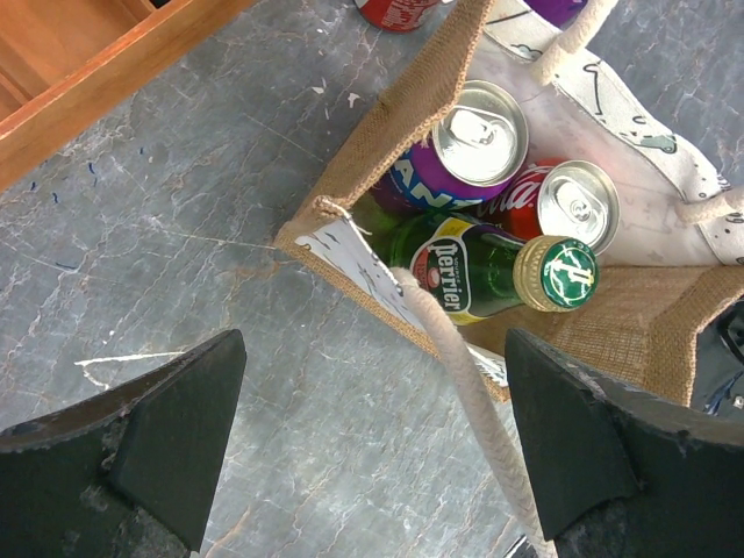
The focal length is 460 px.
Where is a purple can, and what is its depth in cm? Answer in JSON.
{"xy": [465, 145], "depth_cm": 22.6}
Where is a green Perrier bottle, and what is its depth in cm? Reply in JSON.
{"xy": [477, 262], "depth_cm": 19.9}
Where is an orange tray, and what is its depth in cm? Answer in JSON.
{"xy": [81, 70], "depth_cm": 24.0}
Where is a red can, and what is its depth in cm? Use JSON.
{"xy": [570, 204], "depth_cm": 24.2}
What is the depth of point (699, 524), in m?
0.061
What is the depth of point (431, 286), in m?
0.225
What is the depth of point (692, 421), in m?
0.076
